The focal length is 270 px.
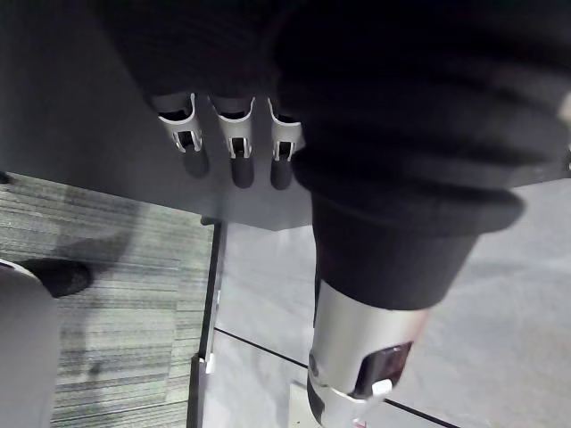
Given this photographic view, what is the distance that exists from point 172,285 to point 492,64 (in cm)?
72.8

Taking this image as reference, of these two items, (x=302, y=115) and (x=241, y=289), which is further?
(x=241, y=289)

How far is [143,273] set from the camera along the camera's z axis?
0.62 metres

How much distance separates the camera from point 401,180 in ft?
0.16

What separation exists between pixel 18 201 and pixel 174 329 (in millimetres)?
409

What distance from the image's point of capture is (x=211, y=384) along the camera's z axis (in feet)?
2.37

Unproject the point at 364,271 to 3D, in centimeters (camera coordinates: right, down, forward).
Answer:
(1.6, 1.1, 5.9)

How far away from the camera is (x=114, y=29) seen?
0.197 feet

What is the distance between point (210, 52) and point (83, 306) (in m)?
0.67

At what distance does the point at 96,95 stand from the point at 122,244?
530 millimetres

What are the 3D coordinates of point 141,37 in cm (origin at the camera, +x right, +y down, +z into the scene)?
(-3.5, -4.2, 6.1)

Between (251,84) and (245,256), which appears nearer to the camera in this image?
(251,84)

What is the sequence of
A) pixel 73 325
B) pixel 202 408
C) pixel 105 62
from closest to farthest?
pixel 105 62, pixel 73 325, pixel 202 408

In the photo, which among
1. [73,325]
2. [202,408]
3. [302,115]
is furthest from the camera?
[202,408]

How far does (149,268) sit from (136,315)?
10.6cm

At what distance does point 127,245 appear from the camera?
603mm

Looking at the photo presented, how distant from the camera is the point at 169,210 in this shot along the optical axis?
2.202 ft

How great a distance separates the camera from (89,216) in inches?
22.00

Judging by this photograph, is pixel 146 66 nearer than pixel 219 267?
Yes

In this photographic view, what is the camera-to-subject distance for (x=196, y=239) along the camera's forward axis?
0.71 meters

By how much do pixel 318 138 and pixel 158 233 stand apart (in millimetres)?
680

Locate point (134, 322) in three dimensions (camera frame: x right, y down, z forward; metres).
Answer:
(-0.359, 0.226, 0.606)

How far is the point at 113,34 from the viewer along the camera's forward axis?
0.06 metres
